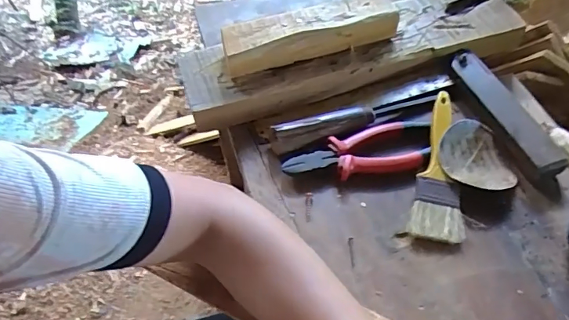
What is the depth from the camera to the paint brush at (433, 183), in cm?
48.9
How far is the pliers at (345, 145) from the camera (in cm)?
50.7
